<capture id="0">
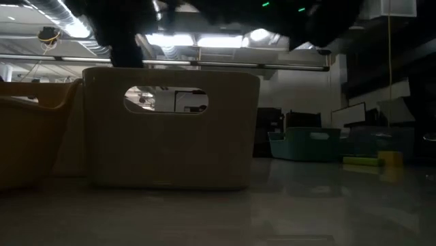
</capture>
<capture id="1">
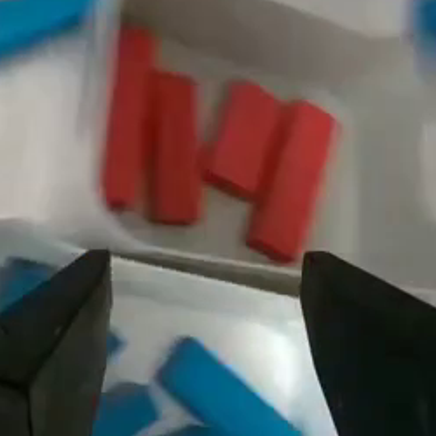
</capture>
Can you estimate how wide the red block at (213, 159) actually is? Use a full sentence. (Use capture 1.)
The width across the red block at (213, 159) works out to 1.3 inches.
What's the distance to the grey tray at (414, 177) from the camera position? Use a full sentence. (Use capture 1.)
The distance from the camera to the grey tray at (414, 177) is 11.6 inches.
